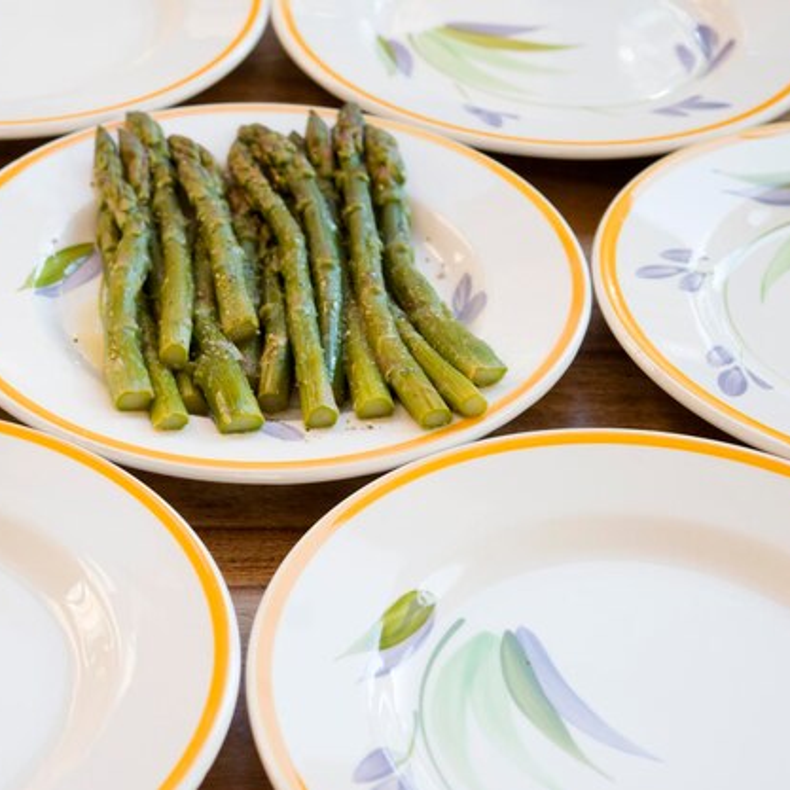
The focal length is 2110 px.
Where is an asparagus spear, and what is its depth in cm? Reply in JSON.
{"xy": [372, 279], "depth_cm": 84.7}
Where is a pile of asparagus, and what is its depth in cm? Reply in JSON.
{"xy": [273, 283], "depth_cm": 85.3}
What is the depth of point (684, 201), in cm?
90.5
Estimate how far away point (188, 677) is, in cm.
69.1
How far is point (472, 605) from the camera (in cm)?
74.0
